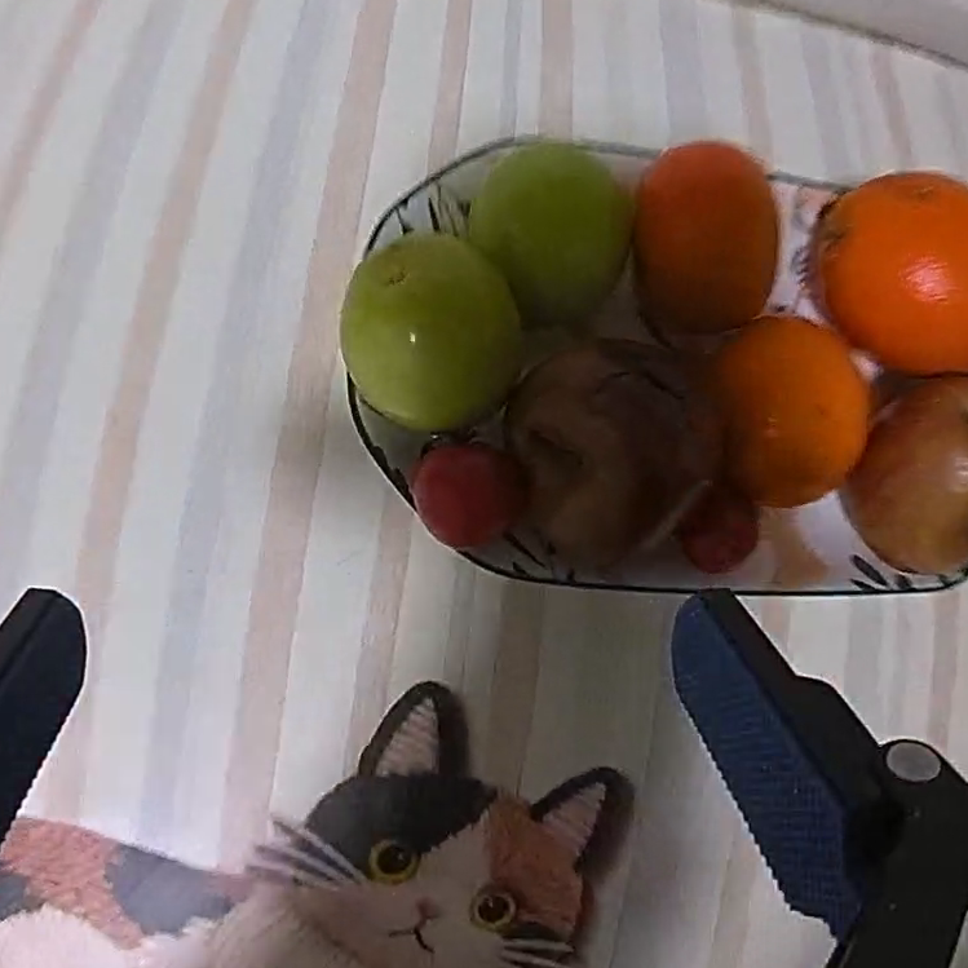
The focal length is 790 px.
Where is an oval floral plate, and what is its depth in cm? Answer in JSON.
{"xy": [809, 547], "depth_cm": 24.3}
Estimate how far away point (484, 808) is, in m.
0.23
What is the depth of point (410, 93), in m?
0.32
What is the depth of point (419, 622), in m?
0.25
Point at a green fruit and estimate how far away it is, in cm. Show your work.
Pixel: (429, 319)
Edge pixels: (431, 233), (431, 432)
Size in the image = 432 - 233 = 199 px
Physical size: about 5.7 cm
Distance from the camera = focal length * physical size / size in the image = 790 * 5.7 / 199 = 22.6 cm
